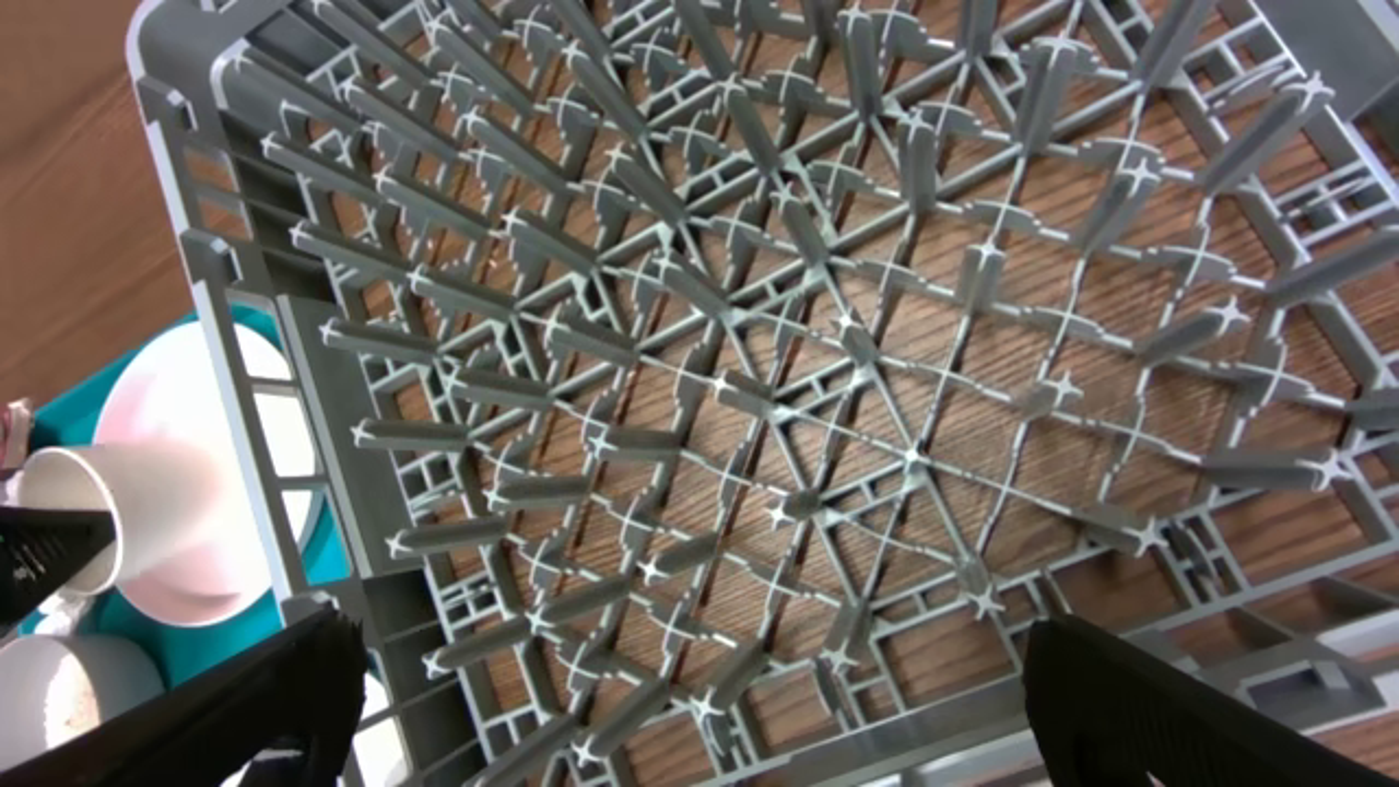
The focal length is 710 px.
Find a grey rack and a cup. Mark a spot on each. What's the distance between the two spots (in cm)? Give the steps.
Grey rack: at (591, 280), depth ≈ 37.3 cm
Cup: at (143, 482), depth ≈ 36.6 cm
Offset across the image ≈ 25.6 cm
Depth offset = 37.3 - 36.6 = 0.7 cm
Total distance = √(offset across the image² + depth offset²) = √(25.6² + 0.7²) = 25.6 cm
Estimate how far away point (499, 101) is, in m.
0.400
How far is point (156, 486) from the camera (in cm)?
37.1
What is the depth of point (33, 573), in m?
0.340
